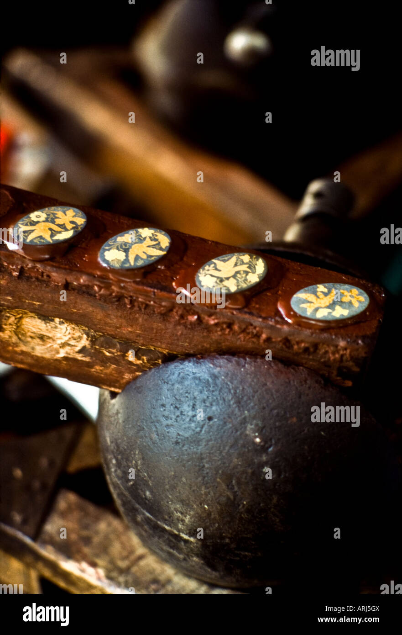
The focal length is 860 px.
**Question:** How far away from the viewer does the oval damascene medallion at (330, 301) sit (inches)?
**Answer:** 12.7

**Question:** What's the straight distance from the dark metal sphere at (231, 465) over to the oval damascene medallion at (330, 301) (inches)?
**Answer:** 2.8

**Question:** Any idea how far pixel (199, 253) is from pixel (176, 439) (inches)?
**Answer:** 2.9

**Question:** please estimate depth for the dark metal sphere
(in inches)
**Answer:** 12.7

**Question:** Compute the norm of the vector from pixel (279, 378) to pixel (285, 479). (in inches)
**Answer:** 1.5

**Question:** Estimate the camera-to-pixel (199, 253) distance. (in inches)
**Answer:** 13.3

